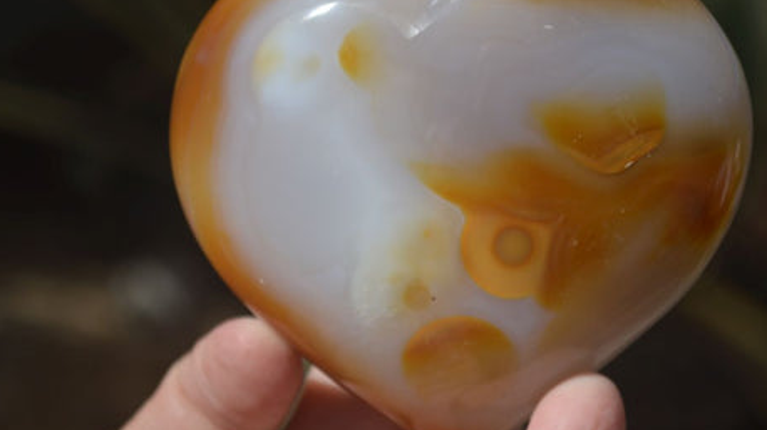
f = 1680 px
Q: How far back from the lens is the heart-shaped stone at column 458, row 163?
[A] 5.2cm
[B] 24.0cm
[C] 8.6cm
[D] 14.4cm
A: [B] 24.0cm
